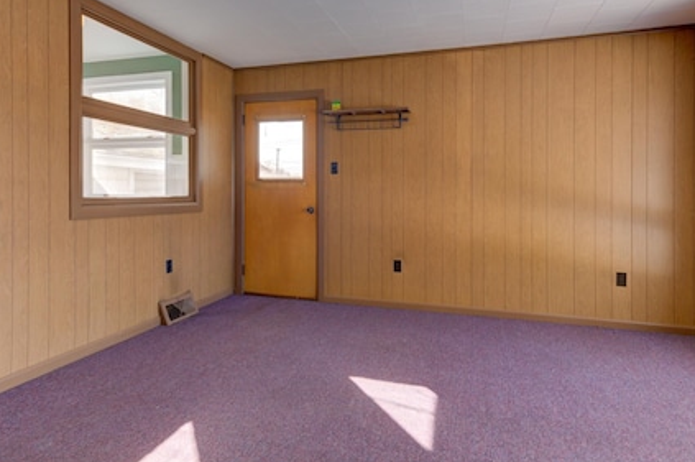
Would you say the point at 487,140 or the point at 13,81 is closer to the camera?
the point at 13,81

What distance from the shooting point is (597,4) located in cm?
343

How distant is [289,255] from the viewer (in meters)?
4.94

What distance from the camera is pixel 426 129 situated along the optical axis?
4.51 meters

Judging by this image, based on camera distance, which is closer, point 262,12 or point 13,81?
point 13,81

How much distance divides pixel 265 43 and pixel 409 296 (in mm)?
2639

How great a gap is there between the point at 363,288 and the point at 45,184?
290 centimetres

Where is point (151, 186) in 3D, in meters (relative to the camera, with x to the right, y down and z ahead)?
(-1.65, -0.37, 3.94)

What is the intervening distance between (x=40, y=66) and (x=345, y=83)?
2.71 m

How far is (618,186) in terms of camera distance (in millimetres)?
4073

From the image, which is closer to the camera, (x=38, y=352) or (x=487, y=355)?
(x=38, y=352)

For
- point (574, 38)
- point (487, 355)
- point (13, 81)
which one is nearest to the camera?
point (13, 81)

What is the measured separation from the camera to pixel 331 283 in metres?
4.83

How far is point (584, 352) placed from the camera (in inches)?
136

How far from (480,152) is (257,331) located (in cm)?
248

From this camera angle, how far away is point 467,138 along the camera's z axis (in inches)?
174

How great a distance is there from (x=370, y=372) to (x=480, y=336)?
3.97ft

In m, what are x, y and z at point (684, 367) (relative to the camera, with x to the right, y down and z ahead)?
(2.11, 0.86, 3.21)

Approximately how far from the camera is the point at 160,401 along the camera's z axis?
2433mm

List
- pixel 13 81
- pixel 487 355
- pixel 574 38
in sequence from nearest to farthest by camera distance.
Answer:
pixel 13 81, pixel 487 355, pixel 574 38

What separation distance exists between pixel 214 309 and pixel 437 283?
6.82 feet

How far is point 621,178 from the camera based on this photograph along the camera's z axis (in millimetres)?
4064

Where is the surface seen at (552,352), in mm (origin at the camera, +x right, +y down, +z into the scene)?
(1402, 837, 3441)
